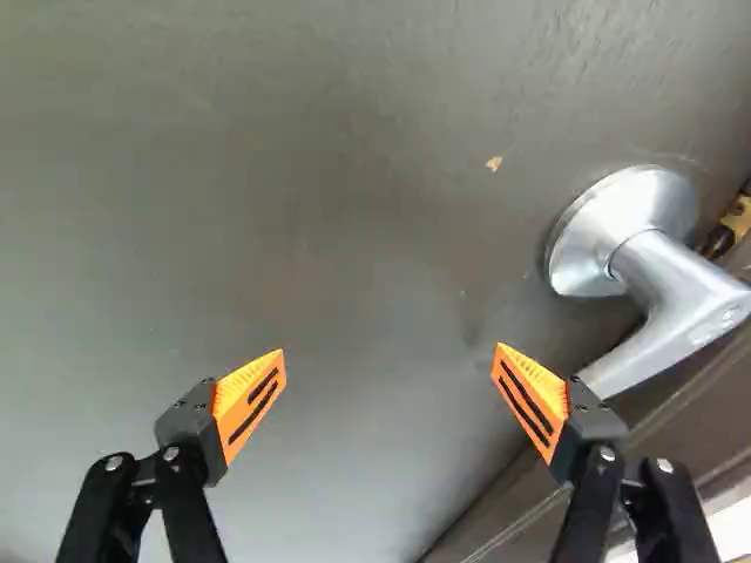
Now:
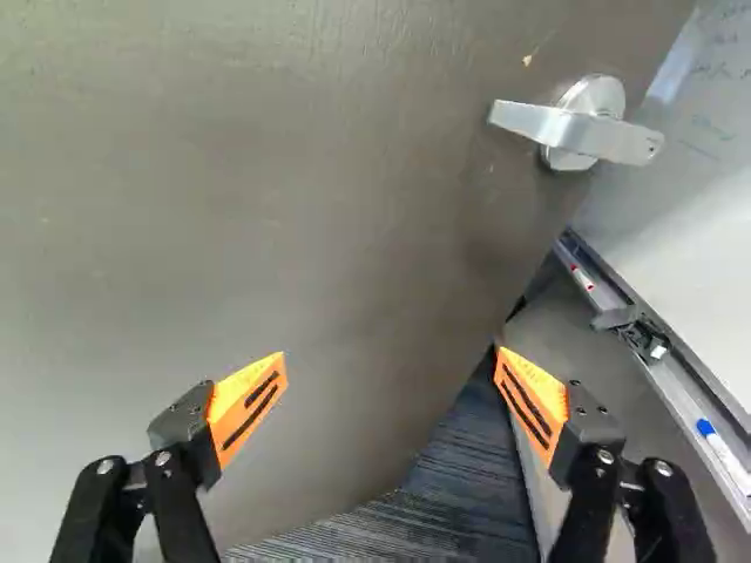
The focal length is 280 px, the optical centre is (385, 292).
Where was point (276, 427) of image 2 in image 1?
hidden
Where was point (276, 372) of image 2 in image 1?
moved
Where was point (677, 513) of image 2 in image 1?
on the gripper
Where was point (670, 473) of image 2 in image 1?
on the gripper
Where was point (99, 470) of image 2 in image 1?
on the gripper
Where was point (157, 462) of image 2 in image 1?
on the gripper
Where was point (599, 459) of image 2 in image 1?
on the gripper
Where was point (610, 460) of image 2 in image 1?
on the gripper
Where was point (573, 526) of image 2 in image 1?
on the gripper
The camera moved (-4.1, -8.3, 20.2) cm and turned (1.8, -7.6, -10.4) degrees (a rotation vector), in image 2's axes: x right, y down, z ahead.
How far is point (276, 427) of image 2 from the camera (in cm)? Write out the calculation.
In image 1: hidden, so can't triangulate
Estimated depth ≈ 42.2 cm
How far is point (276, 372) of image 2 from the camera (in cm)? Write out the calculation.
In image 1: it moved, so can't triangulate
Estimated depth ≈ 17.9 cm
